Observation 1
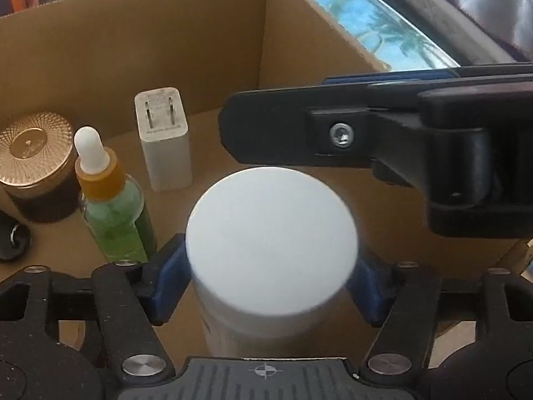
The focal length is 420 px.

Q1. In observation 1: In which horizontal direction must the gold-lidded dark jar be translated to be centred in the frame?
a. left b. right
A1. b.

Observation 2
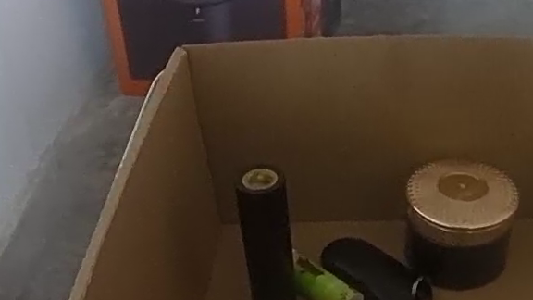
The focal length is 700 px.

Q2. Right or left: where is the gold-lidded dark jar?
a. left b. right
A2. b.

